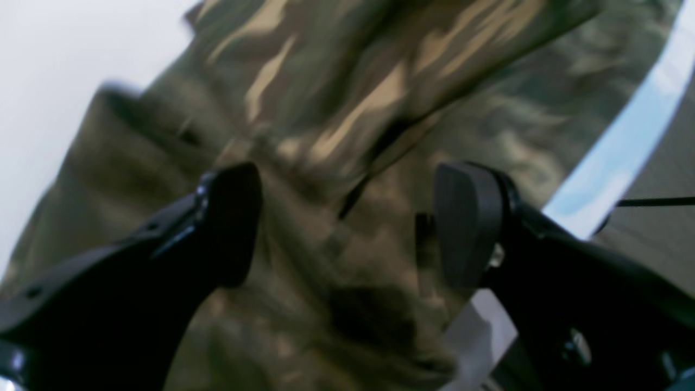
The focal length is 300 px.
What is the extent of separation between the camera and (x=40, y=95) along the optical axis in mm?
136

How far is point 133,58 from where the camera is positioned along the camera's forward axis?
139mm

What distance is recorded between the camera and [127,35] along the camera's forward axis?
0.140 meters

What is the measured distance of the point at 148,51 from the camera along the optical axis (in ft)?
0.457

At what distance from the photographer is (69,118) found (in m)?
0.138

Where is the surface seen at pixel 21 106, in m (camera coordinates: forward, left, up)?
(0.135, 0.157, 0.044)

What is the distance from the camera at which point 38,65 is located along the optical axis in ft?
0.443

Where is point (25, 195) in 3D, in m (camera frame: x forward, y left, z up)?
(0.138, 0.157, 0.001)

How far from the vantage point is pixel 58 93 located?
5.39 inches

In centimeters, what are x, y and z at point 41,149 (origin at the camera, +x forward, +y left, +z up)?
(13.8, 14.9, 2.3)

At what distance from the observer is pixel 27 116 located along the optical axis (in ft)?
0.446

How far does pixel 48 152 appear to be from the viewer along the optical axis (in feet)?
0.454
